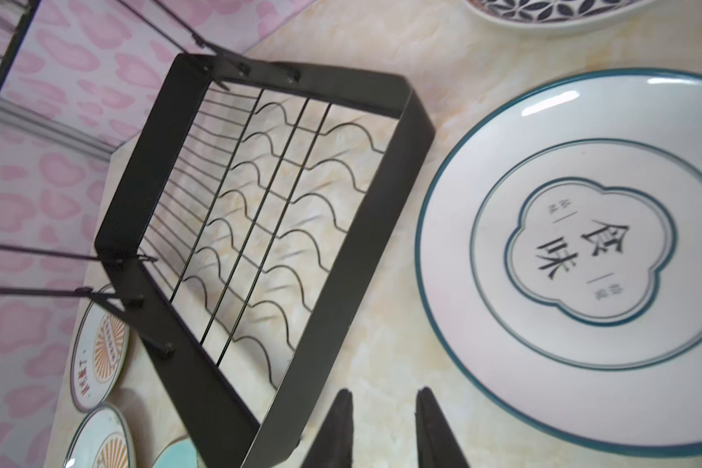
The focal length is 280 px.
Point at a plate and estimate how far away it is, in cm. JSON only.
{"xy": [604, 268], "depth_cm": 16.9}
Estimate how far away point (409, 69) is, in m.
0.278
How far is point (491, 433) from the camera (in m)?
0.185
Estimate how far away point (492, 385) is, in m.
0.173
